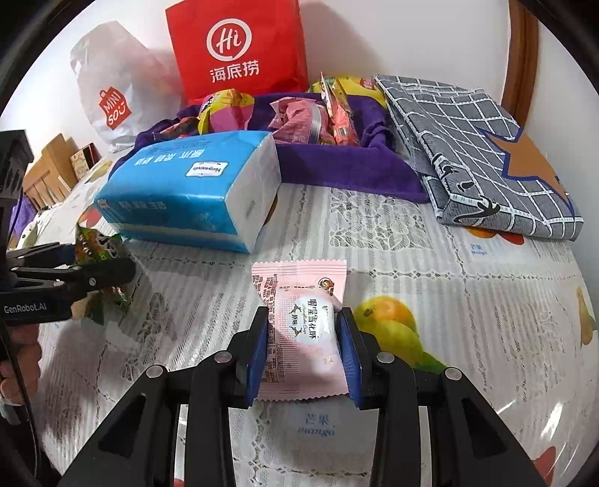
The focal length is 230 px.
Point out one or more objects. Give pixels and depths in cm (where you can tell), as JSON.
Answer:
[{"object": "purple cloth basket", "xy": [337, 165], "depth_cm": 18.3}, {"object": "pink snack packet", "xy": [300, 322], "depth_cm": 10.4}, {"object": "big blue tissue pack", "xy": [191, 187], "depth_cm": 12.1}, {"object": "white bag", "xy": [112, 90]}, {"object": "counter", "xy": [468, 300], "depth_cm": 12.4}, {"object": "red bag", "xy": [240, 53]}]

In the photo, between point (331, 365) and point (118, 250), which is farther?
point (118, 250)

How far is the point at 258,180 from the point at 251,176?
0.01 m

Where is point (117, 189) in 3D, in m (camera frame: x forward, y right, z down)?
(0.134, -0.149, -0.052)

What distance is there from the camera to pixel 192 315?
132 mm

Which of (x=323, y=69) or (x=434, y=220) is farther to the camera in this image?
(x=323, y=69)

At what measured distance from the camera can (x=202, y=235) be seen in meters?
0.15

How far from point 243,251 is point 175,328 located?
2.77 inches

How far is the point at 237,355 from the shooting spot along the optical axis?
0.08 m

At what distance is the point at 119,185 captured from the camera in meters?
0.14

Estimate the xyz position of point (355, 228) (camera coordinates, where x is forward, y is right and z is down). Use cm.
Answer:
(16.8, 3.8, -1.9)

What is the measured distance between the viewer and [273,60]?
0.27 m

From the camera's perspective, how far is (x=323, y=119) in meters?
0.20

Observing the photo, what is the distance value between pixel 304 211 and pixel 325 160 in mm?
49

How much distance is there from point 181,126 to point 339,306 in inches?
12.22

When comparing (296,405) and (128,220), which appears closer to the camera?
(296,405)

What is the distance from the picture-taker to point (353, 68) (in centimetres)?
34.6

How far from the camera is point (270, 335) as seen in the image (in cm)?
10.4
